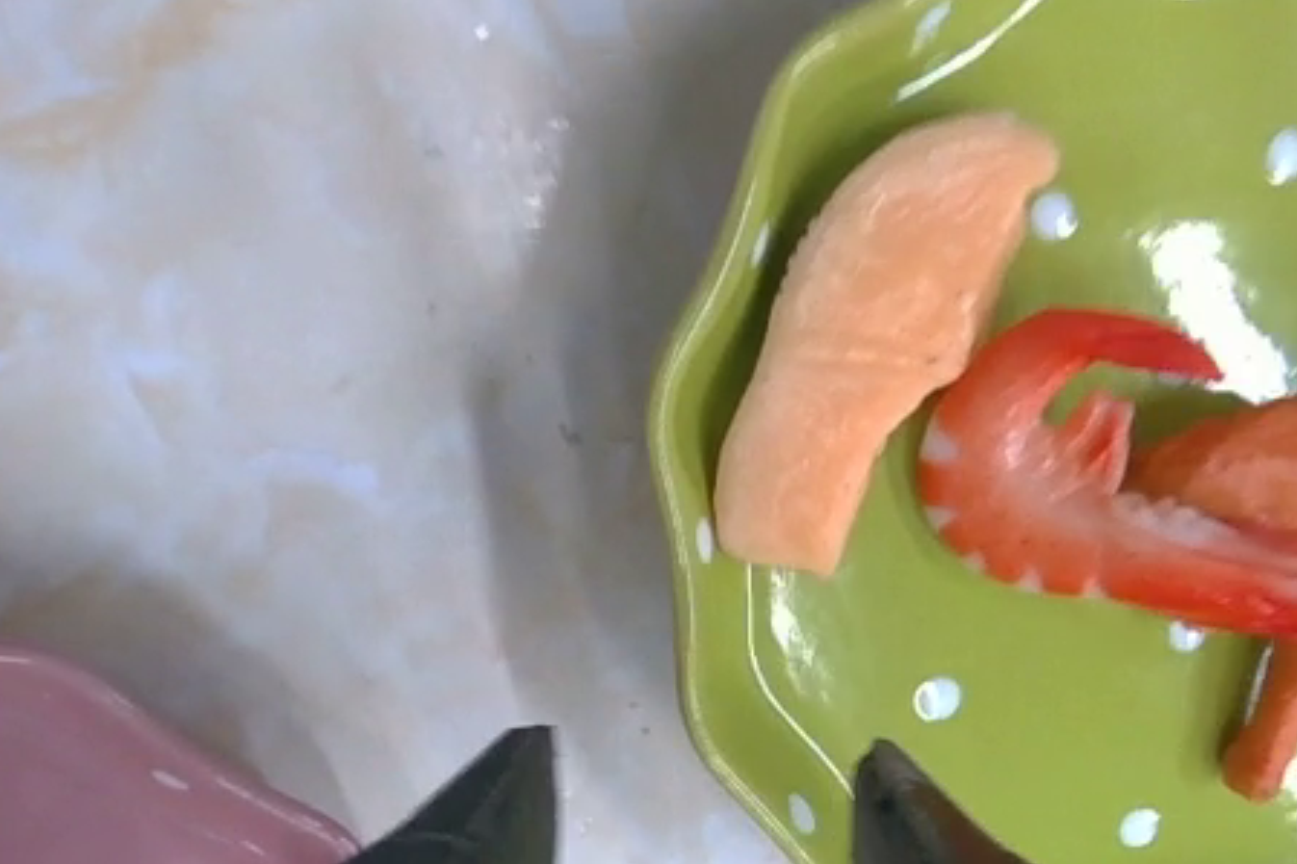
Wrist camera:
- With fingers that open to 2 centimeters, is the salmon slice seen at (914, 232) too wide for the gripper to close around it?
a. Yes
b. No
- a
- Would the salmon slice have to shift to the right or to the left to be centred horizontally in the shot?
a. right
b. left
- b
